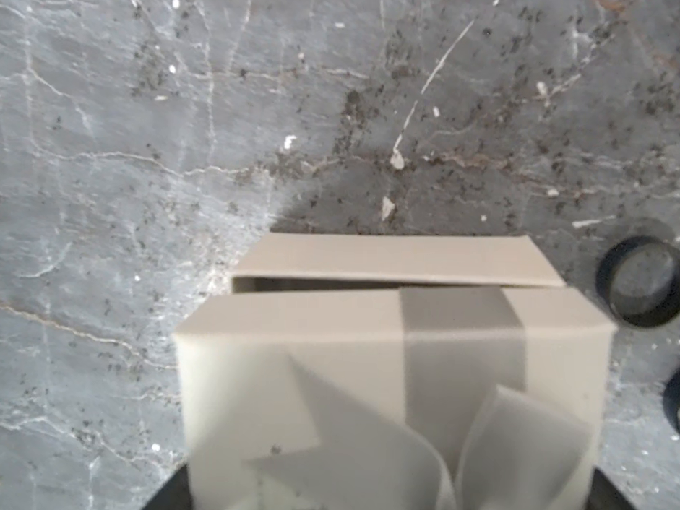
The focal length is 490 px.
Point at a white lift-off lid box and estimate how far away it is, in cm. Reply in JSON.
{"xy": [390, 377], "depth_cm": 7.6}
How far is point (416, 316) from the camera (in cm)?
8.1
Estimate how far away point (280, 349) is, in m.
0.075
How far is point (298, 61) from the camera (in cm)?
12.1
